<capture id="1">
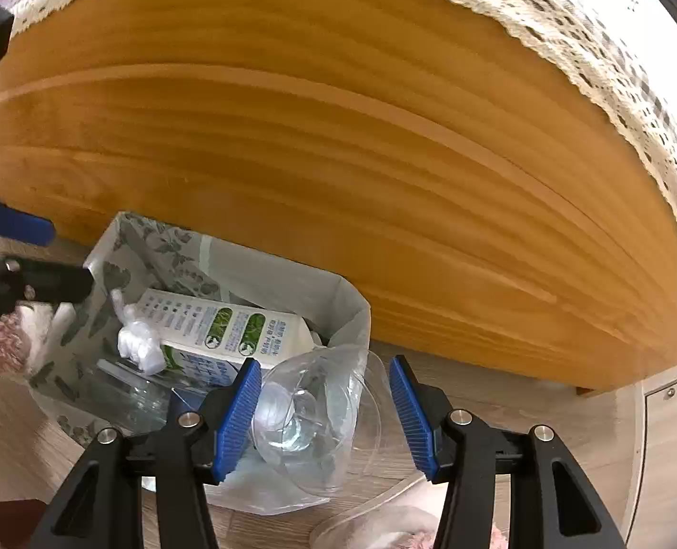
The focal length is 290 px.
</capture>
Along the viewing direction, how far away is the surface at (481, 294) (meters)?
0.232
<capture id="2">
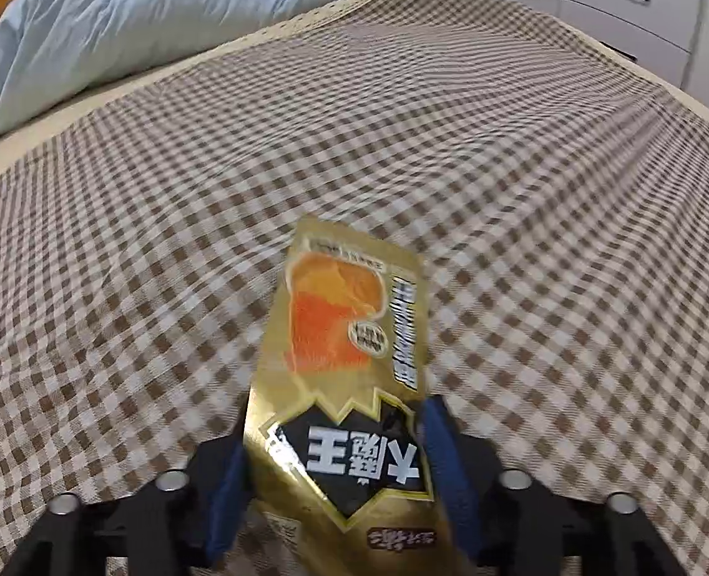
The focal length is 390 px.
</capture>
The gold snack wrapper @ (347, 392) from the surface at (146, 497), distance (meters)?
0.058
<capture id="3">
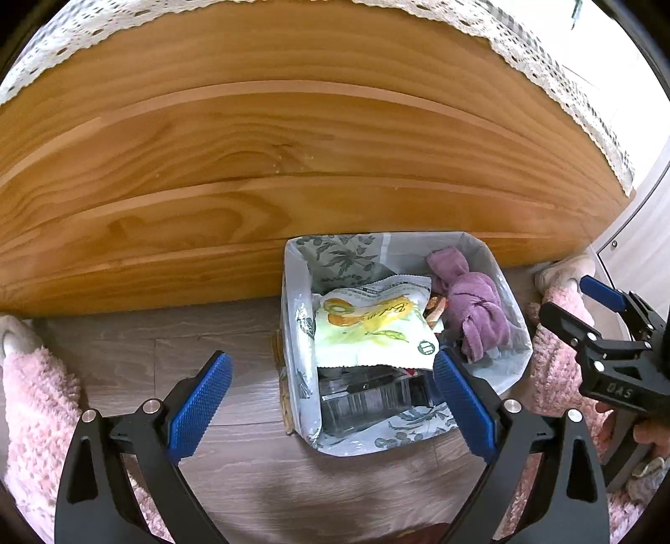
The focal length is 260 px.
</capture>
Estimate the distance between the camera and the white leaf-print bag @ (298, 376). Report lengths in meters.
0.188
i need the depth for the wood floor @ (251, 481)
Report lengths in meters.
0.268
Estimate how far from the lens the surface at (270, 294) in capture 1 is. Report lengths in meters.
0.272
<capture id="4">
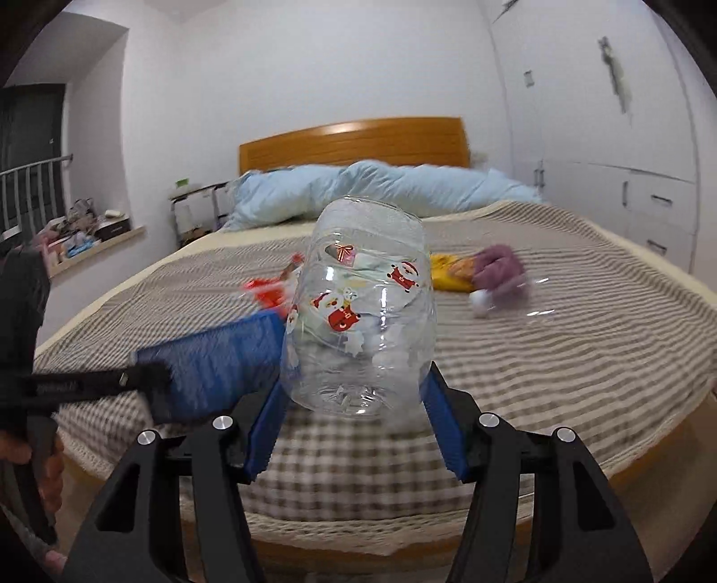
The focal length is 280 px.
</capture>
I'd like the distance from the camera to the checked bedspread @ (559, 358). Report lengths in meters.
0.204
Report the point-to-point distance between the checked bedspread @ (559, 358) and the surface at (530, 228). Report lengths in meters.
0.615
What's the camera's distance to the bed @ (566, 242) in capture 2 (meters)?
0.153
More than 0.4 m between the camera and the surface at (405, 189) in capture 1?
no
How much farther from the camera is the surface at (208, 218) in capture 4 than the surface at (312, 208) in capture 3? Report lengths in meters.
1.590
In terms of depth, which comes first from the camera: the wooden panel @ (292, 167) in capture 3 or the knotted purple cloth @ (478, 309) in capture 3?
wooden panel
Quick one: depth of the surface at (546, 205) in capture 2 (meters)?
0.170
